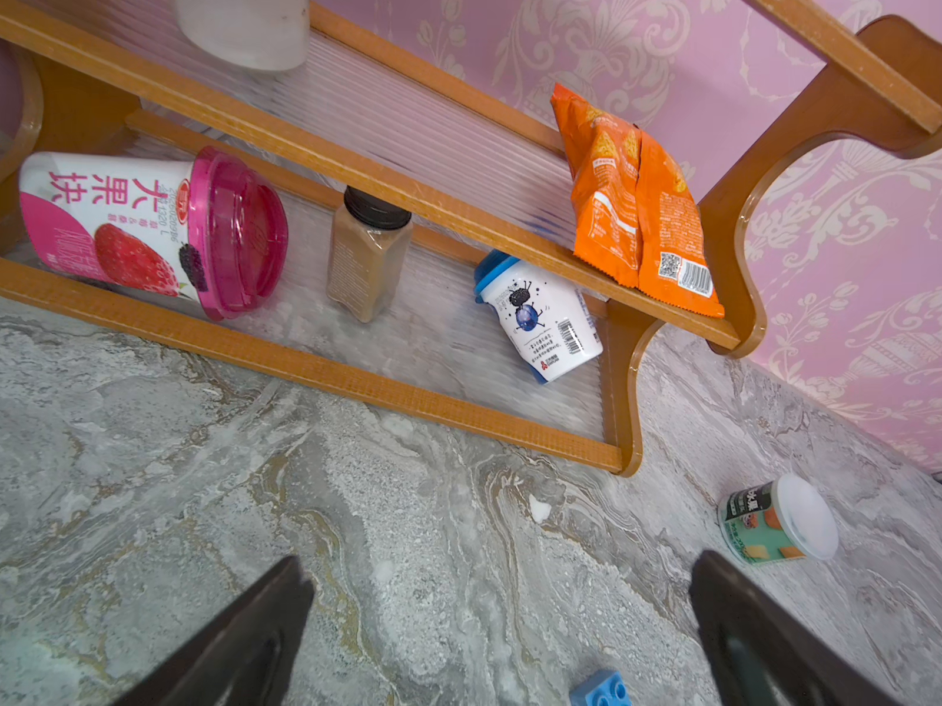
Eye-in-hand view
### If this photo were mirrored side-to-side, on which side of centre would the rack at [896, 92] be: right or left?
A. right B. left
B

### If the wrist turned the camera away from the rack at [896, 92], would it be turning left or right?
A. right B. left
B

